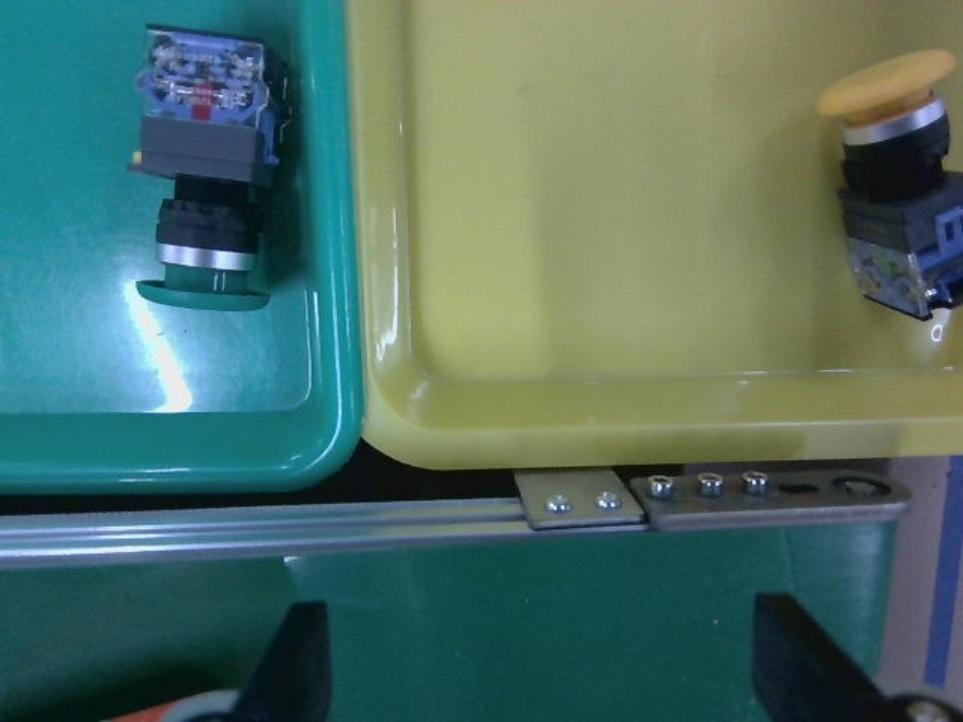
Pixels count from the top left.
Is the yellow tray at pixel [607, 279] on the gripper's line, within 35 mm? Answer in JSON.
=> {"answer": false}
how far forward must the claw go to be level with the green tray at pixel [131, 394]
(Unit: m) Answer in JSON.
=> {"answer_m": 0.087}
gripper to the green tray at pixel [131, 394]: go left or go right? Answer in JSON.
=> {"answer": "left"}
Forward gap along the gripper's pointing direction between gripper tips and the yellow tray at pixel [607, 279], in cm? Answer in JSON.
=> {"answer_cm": 9.7}
